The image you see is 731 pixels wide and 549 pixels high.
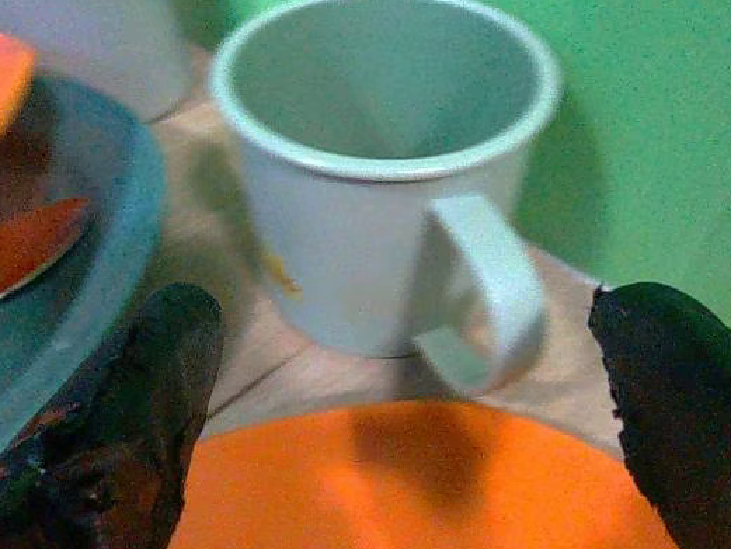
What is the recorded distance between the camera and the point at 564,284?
0.659 ft

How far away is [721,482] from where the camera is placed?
6.7 centimetres

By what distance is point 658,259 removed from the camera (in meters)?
0.185

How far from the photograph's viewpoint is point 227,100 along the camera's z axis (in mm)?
143

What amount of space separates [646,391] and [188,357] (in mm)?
67

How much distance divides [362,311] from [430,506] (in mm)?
55

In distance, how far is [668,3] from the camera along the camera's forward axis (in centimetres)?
14.3

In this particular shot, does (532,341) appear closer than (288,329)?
Yes

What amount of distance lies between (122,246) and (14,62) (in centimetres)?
8.0

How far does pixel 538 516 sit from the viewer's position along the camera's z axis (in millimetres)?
146

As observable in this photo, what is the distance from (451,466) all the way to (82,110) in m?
0.190

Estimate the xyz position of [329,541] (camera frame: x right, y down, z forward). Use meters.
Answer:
(-0.009, 0.066, 0.143)

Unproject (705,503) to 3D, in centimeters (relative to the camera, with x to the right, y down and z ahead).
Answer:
(4.2, 2.8, 7.1)

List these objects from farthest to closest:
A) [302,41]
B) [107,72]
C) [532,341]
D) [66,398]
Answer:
1. [107,72]
2. [302,41]
3. [532,341]
4. [66,398]

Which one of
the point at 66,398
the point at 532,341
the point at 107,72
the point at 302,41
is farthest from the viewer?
the point at 107,72

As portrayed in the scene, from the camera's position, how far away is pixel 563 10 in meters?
0.161

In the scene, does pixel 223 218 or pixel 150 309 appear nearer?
pixel 150 309

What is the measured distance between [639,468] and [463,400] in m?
0.082

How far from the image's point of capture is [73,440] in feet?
0.206

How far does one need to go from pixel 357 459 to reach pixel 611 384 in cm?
7.9

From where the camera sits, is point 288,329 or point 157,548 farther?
point 288,329

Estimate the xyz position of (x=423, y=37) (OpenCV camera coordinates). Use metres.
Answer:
(0.019, -0.078, 0.182)

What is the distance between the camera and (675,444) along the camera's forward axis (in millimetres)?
76
